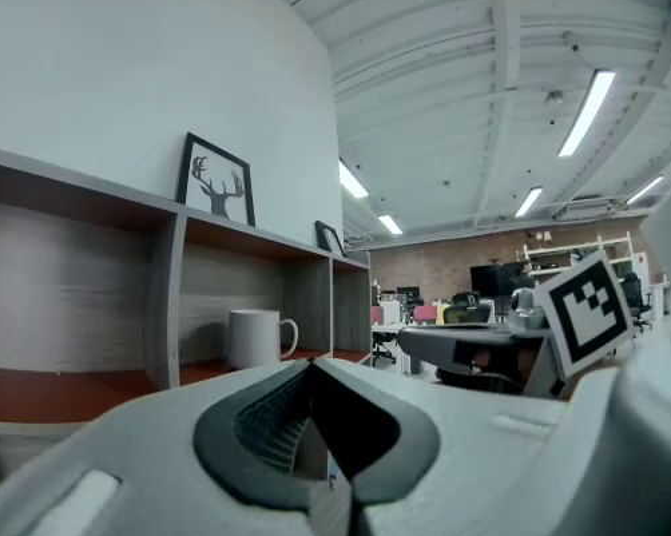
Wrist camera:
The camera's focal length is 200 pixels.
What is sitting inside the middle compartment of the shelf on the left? It is a plain white mug with a handle on its right side.
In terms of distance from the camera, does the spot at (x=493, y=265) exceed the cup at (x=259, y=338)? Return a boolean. True
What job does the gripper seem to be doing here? It seems to be reaching toward a shelf, perhaps to pick up or place a mug.
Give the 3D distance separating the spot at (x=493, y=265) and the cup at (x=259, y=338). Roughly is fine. The distance is about 550 centimetres.
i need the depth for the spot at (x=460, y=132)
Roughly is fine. Roughly 197 centimetres.
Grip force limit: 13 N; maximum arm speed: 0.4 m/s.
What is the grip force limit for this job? 13 N
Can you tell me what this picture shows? A gripper with dark fingers is in front of a grey shelf holding a white mug, with framed pictures on top and an office with desks and chairs in the background.
